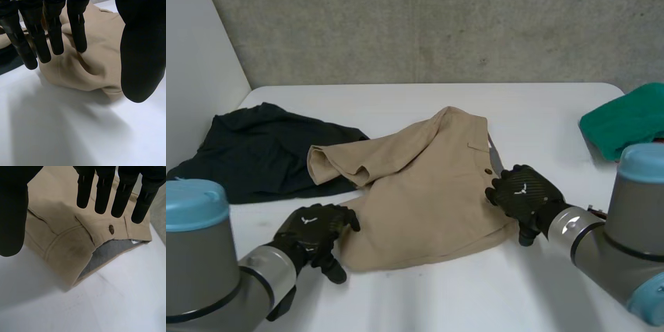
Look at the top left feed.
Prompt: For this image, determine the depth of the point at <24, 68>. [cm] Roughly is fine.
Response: 24 cm

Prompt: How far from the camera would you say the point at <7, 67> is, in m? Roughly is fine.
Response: 0.25 m

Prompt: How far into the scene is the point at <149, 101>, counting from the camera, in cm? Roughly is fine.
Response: 18 cm

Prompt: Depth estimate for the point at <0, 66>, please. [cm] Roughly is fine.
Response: 25 cm

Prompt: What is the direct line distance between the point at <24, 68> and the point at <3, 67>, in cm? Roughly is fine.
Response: 5 cm

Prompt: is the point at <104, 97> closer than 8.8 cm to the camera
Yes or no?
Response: no

